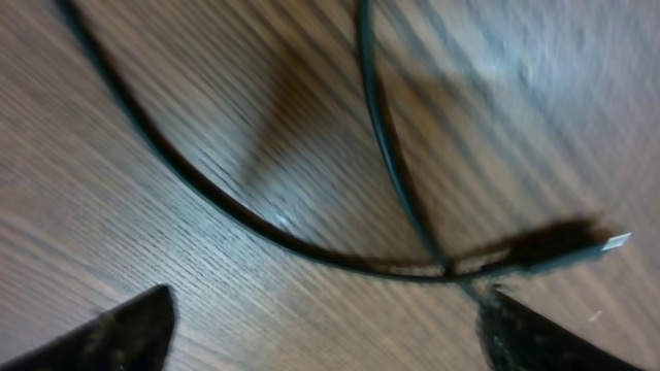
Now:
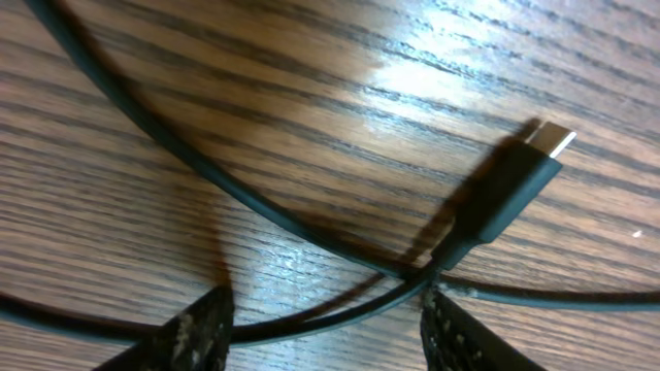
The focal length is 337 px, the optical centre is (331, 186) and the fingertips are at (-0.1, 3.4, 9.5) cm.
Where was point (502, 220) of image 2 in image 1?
[549, 265]
